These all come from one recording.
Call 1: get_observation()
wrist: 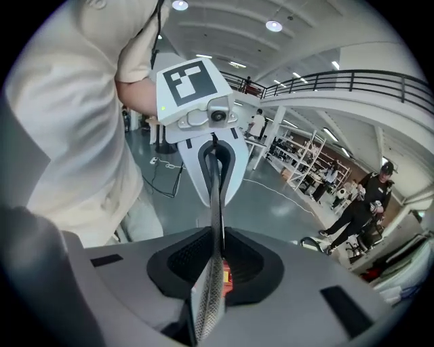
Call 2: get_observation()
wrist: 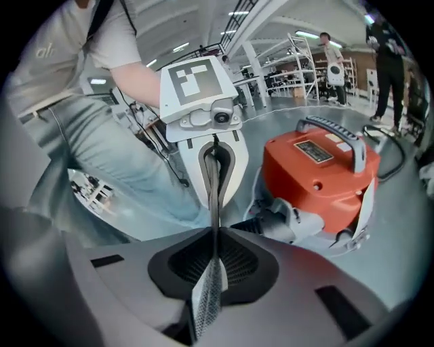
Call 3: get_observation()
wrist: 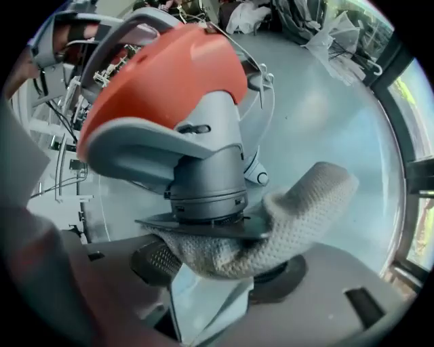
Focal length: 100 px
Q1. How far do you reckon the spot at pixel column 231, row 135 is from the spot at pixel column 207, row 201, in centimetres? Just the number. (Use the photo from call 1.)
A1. 9.6

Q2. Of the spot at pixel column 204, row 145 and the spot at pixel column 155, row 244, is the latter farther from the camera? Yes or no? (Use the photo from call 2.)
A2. no

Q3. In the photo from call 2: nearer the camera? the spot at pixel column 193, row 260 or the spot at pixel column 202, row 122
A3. spot at pixel column 193, row 260

